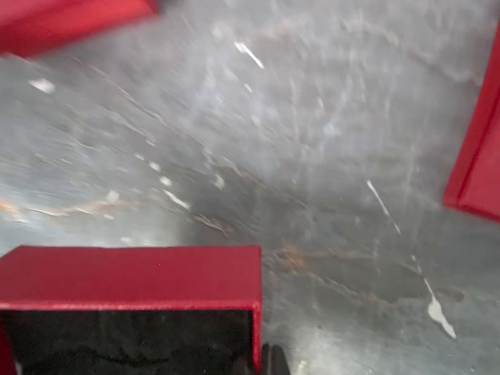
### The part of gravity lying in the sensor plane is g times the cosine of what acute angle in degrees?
77°.

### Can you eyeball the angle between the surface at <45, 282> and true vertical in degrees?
15°.

